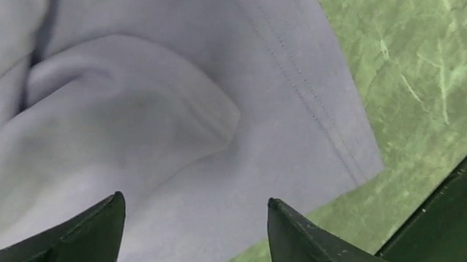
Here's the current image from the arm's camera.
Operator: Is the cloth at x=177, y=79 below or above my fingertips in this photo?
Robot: Above.
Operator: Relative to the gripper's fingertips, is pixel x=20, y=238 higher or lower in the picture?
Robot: Lower.
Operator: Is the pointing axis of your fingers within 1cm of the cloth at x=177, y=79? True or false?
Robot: False.
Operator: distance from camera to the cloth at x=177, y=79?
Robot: About 16.7cm.
